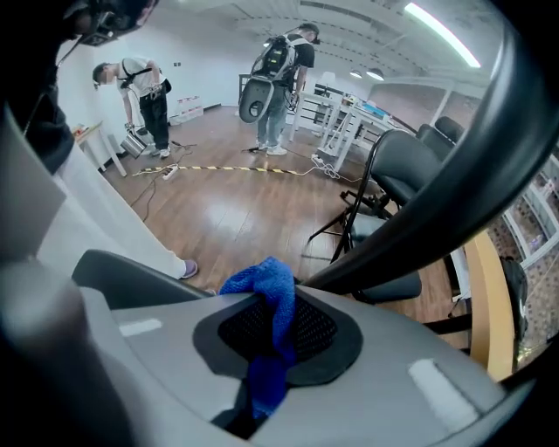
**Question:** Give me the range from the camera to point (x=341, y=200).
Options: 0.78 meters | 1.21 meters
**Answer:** 1.21 meters

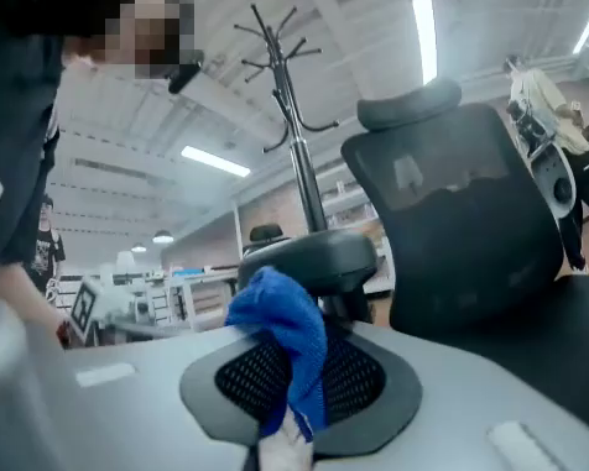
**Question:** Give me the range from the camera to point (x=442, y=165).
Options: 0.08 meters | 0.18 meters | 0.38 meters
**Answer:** 0.38 meters

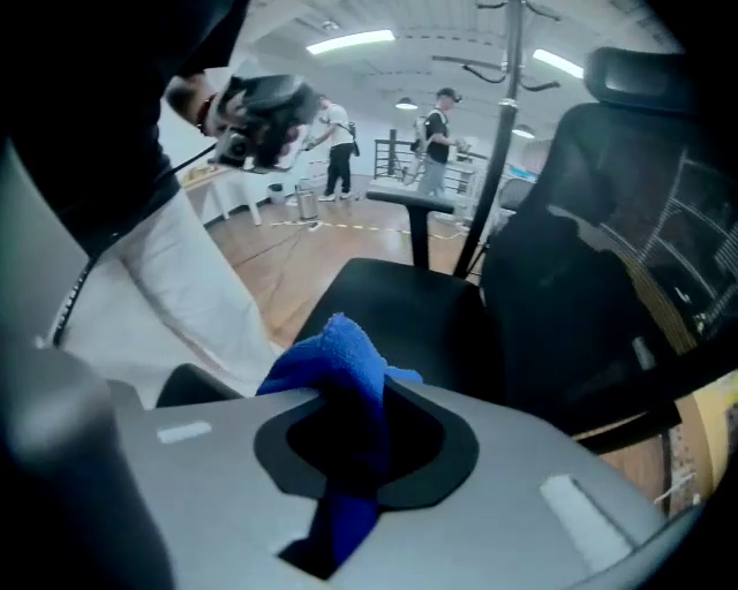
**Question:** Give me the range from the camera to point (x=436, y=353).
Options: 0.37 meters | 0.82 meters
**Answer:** 0.37 meters

